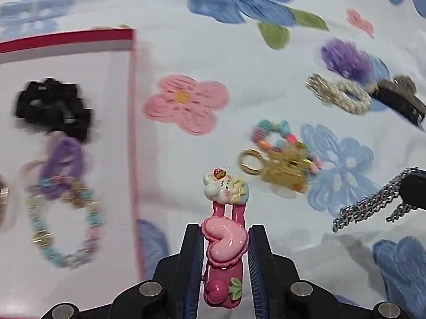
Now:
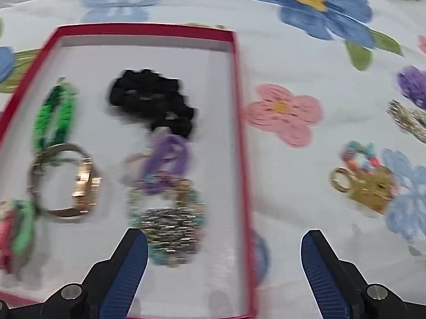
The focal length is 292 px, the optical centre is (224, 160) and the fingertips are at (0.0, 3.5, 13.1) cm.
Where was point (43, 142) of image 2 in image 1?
out of view
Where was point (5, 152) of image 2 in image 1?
out of view
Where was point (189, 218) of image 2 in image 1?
[86, 217]
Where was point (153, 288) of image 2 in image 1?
[54, 291]
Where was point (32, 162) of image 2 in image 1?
out of view
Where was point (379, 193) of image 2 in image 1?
[291, 170]
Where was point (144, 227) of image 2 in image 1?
[45, 231]
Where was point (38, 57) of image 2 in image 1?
out of view
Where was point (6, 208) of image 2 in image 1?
out of view
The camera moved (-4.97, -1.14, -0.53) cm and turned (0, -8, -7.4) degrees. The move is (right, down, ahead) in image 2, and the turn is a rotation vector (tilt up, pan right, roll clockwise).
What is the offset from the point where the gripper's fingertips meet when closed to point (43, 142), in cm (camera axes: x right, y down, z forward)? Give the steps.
In image 1: out of view, so can't triangulate
Estimated depth ≈ 20.9 cm
Right of the camera ≈ -15.0 cm
Down from the camera ≈ -1.5 cm
Offset = (right, down, depth) − fingertips = (-15.0, -1.5, 20.9) − (0.0, 3.5, 13.1) = (-15.0, -5.0, 7.8) cm
Between the fingers? no
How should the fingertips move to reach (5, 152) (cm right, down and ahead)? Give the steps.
In image 1: out of view, so can't triangulate
Estimated depth ≈ 19.7 cm
Right of the camera ≈ -18.6 cm
Down from the camera ≈ -0.7 cm
Offset = (right, down, depth) − fingertips = (-18.6, -0.7, 19.7) − (0.0, 3.5, 13.1) = (-18.6, -4.2, 6.6) cm
Between the fingers? no
